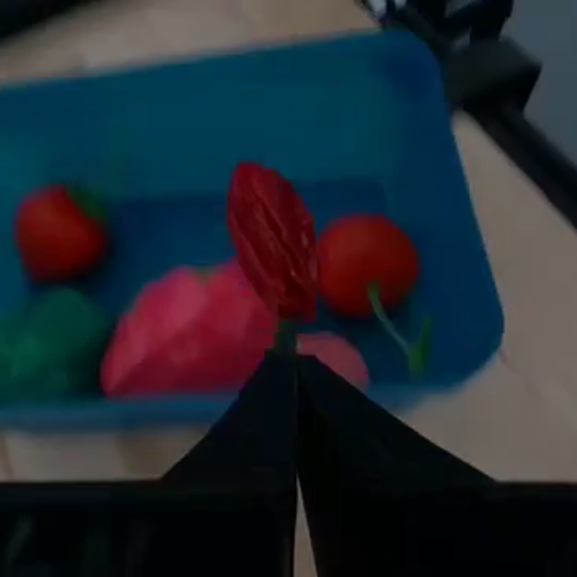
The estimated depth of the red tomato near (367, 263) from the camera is 19.3 centimeters.
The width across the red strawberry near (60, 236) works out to 3.4 centimeters.
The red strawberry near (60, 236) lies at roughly 21.1 centimeters from the camera.
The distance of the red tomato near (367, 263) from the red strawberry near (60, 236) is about 12.3 centimeters.
